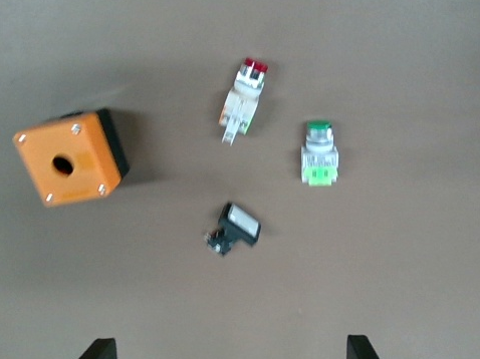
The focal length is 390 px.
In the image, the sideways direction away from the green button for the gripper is left.
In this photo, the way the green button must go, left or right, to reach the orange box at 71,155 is left.
